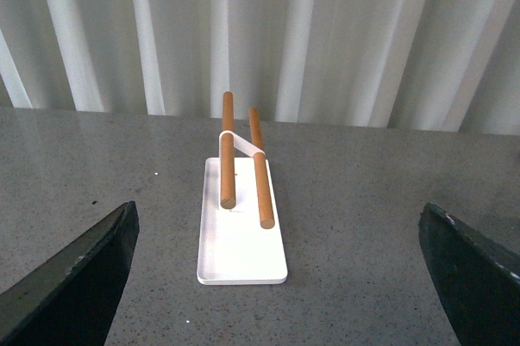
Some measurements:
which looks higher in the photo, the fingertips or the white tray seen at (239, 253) the fingertips
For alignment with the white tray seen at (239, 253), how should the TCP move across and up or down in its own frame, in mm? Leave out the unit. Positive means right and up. -14, -264
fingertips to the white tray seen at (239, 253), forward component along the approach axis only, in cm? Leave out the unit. 22.7
